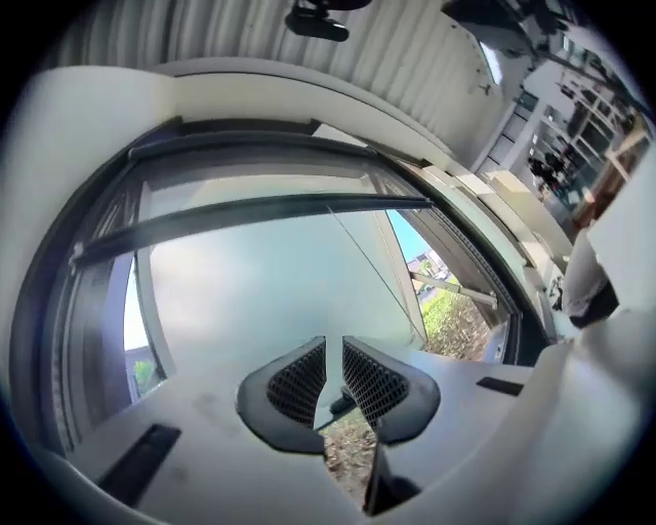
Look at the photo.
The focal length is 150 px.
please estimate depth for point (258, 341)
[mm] Depth: 328 mm.
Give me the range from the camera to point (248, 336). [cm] Estimated at 32.1 cm.
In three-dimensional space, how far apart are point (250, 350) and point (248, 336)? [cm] That's roughly 3.2 cm.
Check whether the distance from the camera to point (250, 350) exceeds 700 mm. No
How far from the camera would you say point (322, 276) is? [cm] 46.0 cm from the camera.
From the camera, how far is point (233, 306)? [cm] Estimated at 32.7 cm.
